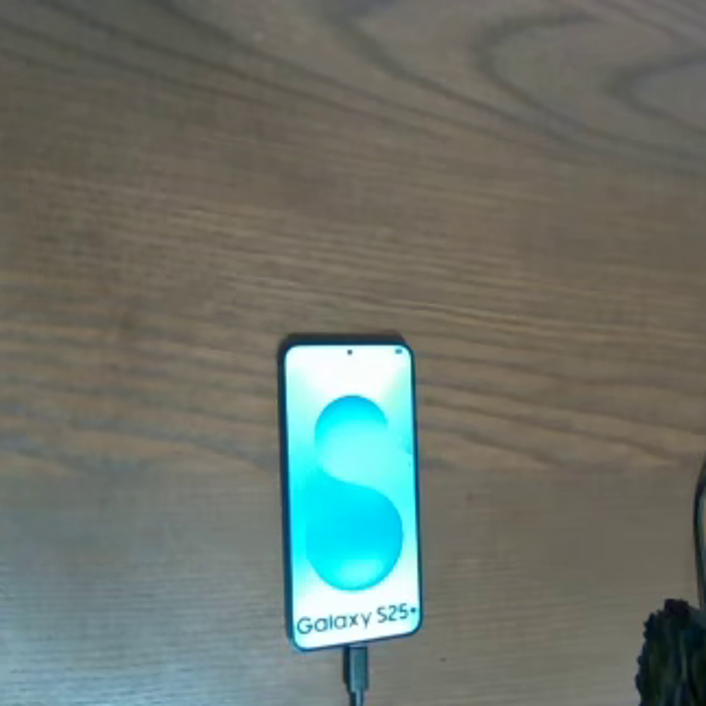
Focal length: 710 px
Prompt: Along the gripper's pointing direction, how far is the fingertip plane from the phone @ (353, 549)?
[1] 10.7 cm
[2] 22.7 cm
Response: [2] 22.7 cm

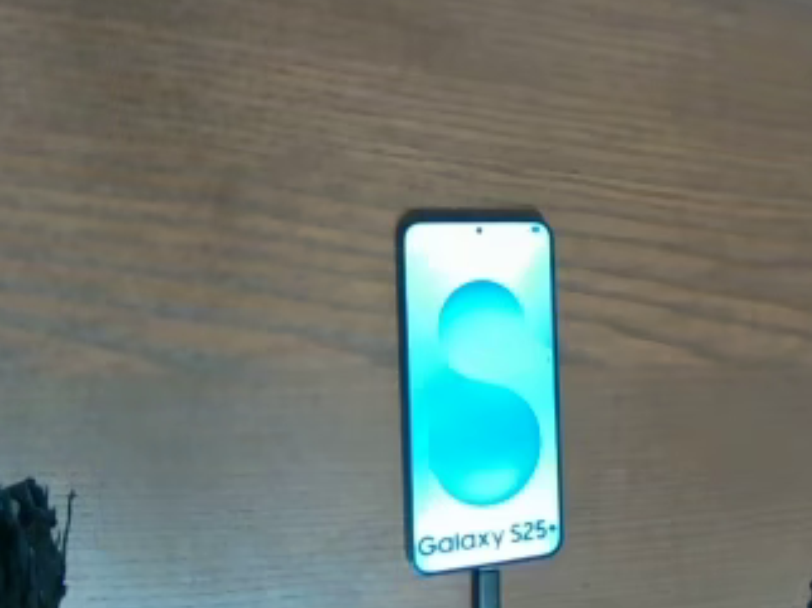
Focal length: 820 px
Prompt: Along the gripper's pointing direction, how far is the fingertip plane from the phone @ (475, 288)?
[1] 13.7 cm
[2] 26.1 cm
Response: [2] 26.1 cm

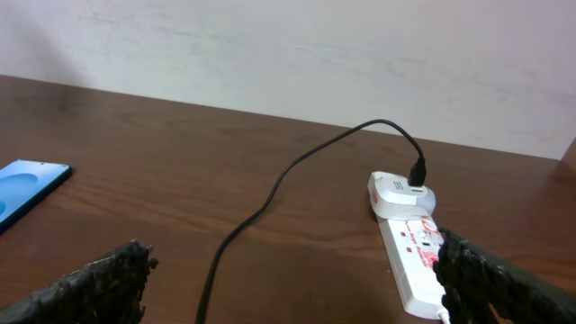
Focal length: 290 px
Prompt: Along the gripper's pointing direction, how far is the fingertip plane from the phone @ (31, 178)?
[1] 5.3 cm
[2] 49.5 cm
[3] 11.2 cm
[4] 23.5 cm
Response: [4] 23.5 cm

